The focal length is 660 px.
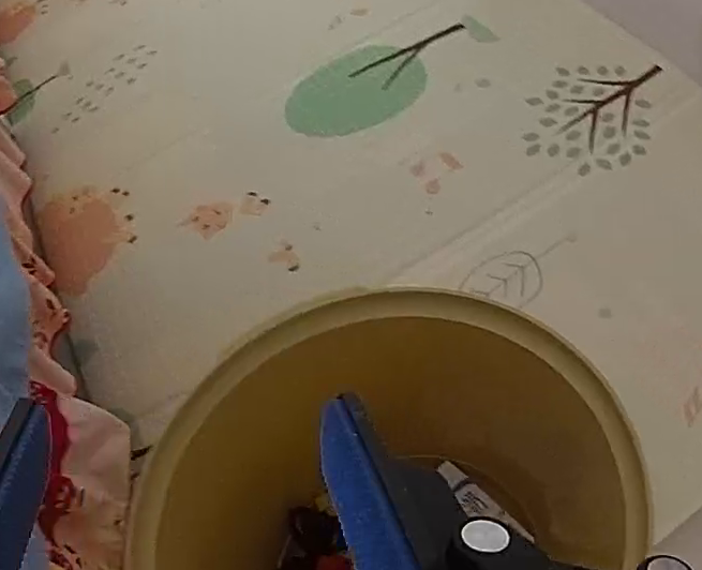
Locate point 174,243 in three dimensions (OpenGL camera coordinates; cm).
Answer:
(-22.0, 5.1, -80.0)

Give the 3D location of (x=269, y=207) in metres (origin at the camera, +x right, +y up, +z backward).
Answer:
(-0.100, 0.096, -0.809)

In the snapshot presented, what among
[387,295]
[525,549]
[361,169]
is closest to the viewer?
[525,549]

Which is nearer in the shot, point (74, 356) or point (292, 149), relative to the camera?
point (74, 356)

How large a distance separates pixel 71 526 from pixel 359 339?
267 mm

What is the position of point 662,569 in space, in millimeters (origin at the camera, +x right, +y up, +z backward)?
(45, -38, -77)

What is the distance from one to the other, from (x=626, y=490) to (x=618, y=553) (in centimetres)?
3.4

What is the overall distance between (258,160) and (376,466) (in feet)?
2.59

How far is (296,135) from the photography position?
0.87 m

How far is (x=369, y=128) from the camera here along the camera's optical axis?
0.86m

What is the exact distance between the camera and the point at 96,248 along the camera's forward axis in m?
0.81

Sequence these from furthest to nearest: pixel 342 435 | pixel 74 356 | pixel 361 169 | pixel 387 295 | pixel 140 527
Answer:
pixel 361 169
pixel 74 356
pixel 387 295
pixel 140 527
pixel 342 435

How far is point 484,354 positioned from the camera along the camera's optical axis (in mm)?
406

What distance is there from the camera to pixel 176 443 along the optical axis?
375 millimetres

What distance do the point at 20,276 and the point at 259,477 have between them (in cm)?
25.9

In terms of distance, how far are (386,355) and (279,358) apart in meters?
0.08

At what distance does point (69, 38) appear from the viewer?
113.4cm

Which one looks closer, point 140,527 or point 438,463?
point 140,527

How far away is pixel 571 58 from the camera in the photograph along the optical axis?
867 millimetres

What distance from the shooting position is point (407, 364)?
1.477 feet

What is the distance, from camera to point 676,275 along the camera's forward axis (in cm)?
66.7

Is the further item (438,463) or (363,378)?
(438,463)

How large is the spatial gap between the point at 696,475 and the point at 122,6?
48.26 inches
